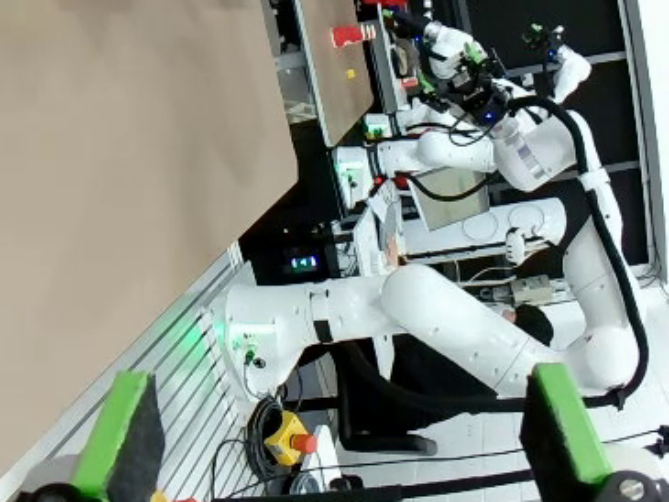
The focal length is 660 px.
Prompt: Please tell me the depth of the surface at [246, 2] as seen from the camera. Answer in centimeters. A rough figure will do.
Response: 110

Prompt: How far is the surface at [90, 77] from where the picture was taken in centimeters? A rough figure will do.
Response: 60

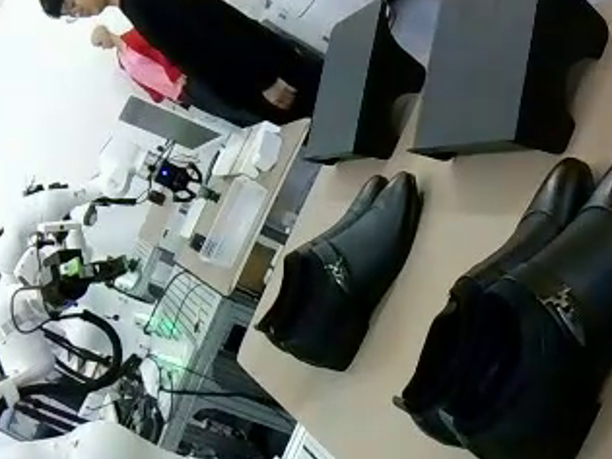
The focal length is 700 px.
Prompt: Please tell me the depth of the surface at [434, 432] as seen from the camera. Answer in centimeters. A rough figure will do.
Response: 53

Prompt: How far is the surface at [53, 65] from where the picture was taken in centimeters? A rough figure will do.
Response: 472

